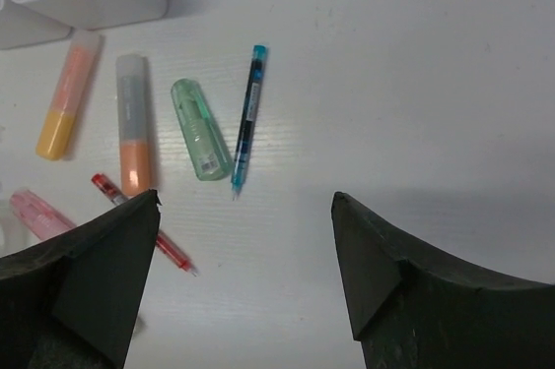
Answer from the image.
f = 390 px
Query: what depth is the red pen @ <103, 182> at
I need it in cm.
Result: Around 33.1 cm
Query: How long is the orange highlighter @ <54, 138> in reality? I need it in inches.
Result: Around 4.5 in
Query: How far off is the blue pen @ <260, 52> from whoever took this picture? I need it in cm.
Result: Around 30.0 cm
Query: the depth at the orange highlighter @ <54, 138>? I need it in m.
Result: Around 0.330 m
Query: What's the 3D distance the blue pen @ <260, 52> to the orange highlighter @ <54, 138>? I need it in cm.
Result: Around 19.1 cm
